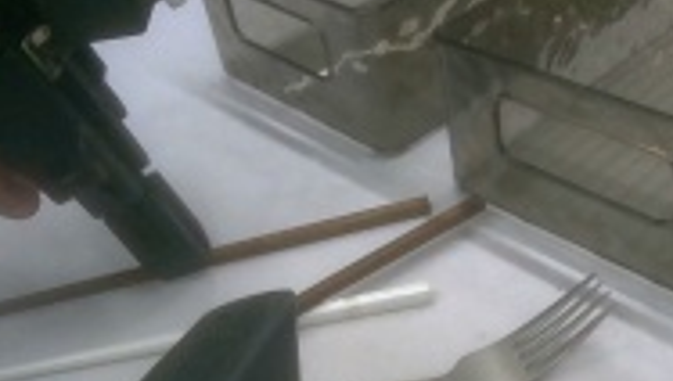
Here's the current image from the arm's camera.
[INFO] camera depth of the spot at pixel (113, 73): 0.52 m
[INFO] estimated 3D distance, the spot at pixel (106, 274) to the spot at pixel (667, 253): 0.24 m
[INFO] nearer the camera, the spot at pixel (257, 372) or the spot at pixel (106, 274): the spot at pixel (257, 372)
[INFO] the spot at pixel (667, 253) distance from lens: 0.27 m
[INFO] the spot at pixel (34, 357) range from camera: 0.33 m
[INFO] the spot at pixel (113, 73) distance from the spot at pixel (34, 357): 0.23 m
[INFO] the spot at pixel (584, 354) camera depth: 0.27 m
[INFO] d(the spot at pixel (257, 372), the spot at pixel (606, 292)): 0.24 m
